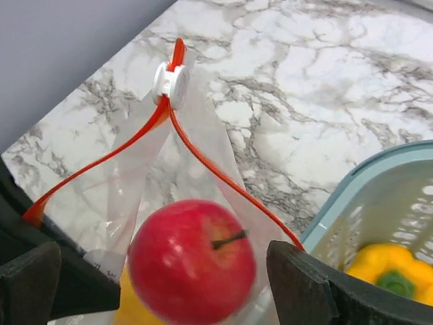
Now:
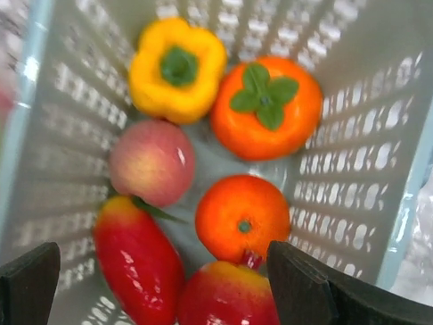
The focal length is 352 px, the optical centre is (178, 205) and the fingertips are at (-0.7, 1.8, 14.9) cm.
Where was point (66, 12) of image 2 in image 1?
[342, 220]
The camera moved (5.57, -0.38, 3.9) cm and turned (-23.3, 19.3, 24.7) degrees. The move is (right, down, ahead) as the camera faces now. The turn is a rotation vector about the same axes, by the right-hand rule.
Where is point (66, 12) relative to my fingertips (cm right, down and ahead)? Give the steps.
Match in image 1: (342, 220)
Lens distortion: small
Without the rotation = (342, 220) rotated by (23.3, -19.3, -24.7) degrees = (184, 32)
Disparity in x = 184 - 66 = 118 px
Pixels from centre = 184 - 178 = 6 px
Depth = (focal length * move right - pixels from centre * move ahead) / disparity = (352 * 5.57 - 6 * 3.9) / 118 = (1960.64 - 23.4) / 118 = 1937.24 / 118 = 16.4 cm
Right of the camera = (x - centre x) * depth / focal length = (66 - 178) * 16.4 / 352 = -5.2 cm
Down from the camera = (y - centre y) * depth / focal length = (12 - 205) * 16.4 / 352 = -9.0 cm
Offset = (right, down, depth) - fingertips = (-5.2, -9.0, 16.4) - (-0.7, 1.8, 14.9) = (-4.5, -10.8, 1.5) cm
If I closed now, would that point be between the fingertips? no
